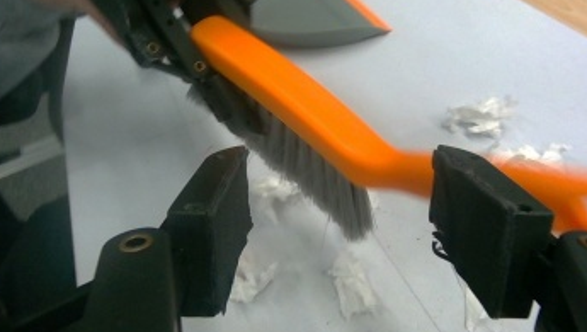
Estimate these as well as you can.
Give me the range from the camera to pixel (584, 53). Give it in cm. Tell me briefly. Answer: Around 33 cm.
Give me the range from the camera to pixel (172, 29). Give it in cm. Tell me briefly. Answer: Around 18 cm.
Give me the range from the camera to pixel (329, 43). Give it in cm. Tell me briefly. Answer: Around 39 cm.
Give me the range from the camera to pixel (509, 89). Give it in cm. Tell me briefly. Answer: Around 32 cm.
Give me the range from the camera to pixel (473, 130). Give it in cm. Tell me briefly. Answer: Around 29 cm.
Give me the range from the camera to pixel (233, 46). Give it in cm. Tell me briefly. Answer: Around 17 cm.
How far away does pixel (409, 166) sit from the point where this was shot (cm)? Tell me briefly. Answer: That's 12 cm.
